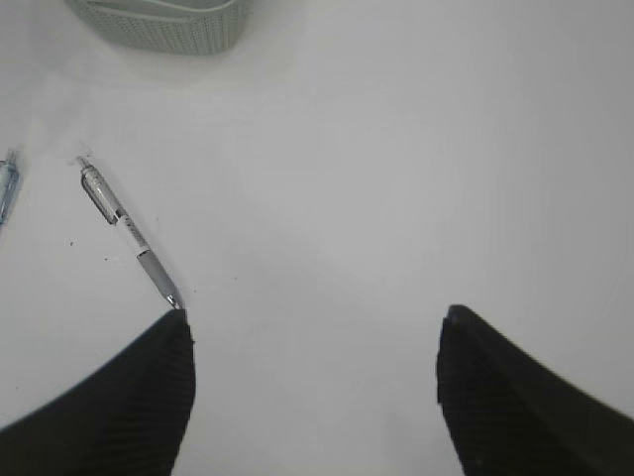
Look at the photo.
Should the camera swing right or left to carry the grey pen located at <93, 182> away from the centre of the view? Right
Would the grey pen located at <93, 182> get closer to the centre if the camera's view shifted left? Yes
After spinning the image half a turn, is the blue-grey pen located at <10, 176> on the left-hand side? No
